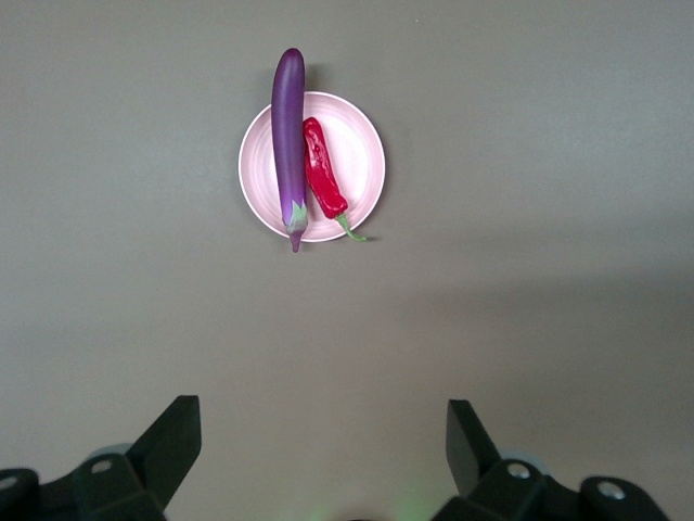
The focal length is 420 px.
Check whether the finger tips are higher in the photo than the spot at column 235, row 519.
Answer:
Yes.
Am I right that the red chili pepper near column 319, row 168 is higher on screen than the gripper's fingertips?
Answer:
Yes.
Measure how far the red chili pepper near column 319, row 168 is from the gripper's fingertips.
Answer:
It's 17.0 inches.
